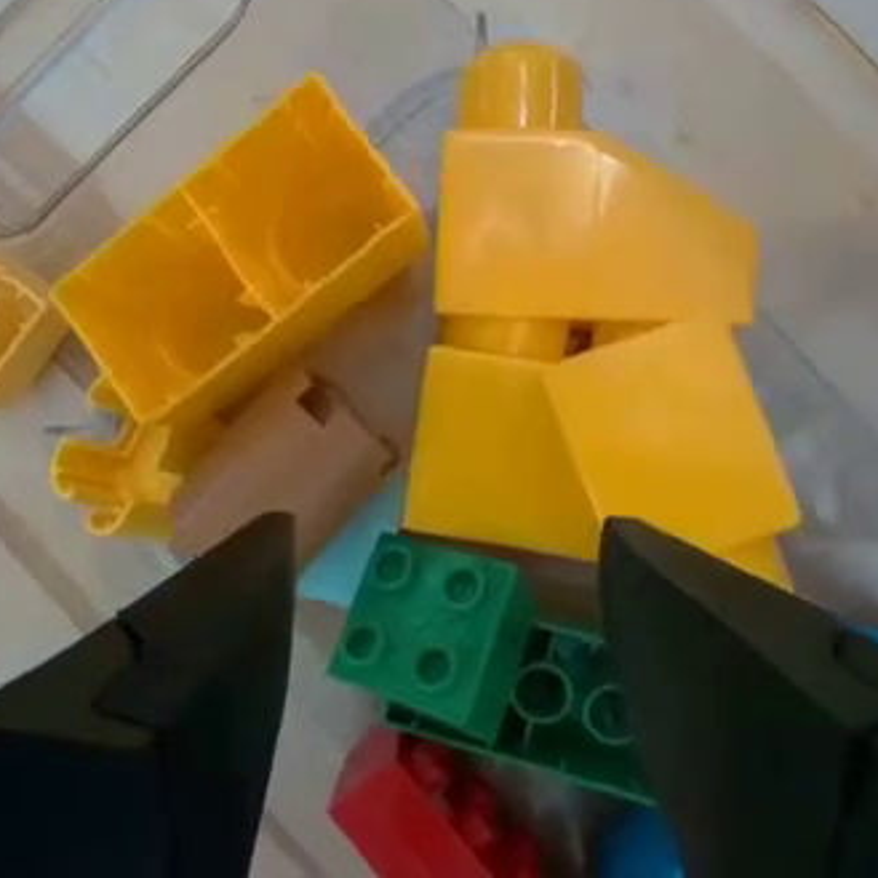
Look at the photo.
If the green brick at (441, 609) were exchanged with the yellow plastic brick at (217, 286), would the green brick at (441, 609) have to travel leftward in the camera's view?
Yes.
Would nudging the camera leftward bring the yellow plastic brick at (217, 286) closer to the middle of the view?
Yes.
